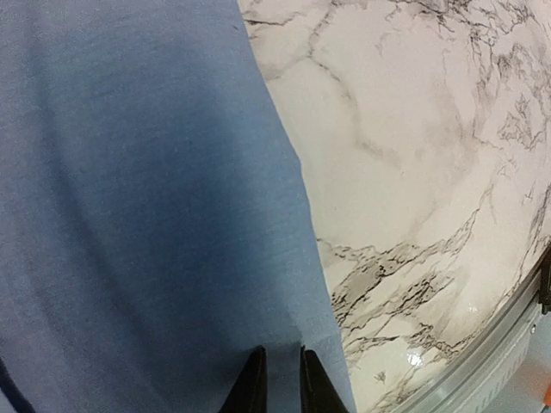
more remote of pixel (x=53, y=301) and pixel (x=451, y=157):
pixel (x=451, y=157)
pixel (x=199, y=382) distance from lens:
8.8 centimeters
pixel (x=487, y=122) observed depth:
13.3 centimeters
